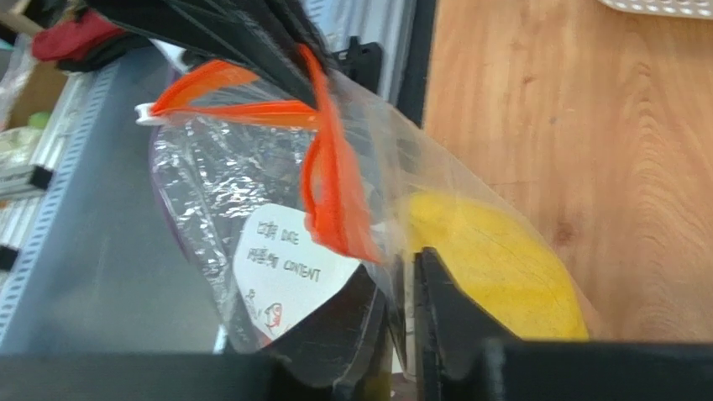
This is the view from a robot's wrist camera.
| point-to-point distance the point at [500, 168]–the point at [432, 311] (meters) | 0.310 |
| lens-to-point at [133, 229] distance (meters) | 0.602 |
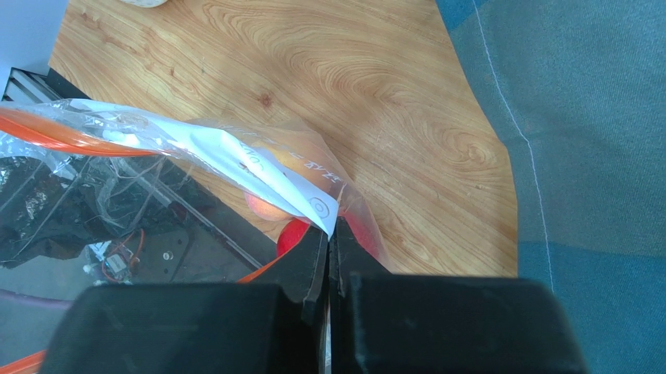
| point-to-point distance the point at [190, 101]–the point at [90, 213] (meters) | 0.156 |
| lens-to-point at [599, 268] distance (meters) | 0.157 |
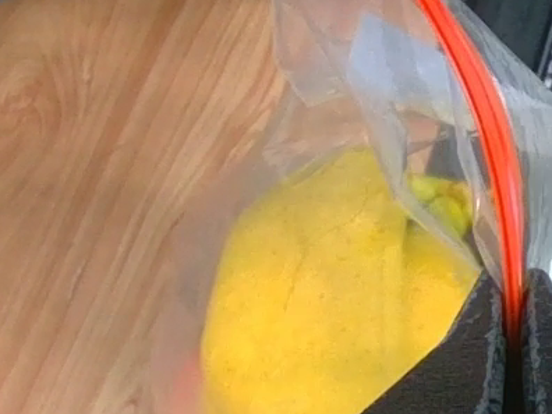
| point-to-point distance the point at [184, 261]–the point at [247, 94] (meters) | 0.078 |
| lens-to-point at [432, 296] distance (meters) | 0.159 |
